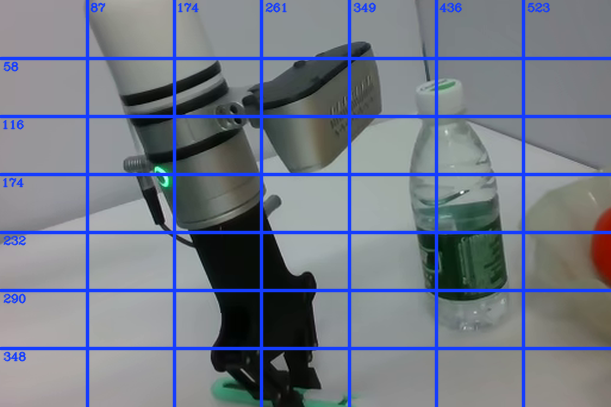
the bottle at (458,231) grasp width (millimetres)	57
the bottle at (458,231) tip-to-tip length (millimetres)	178
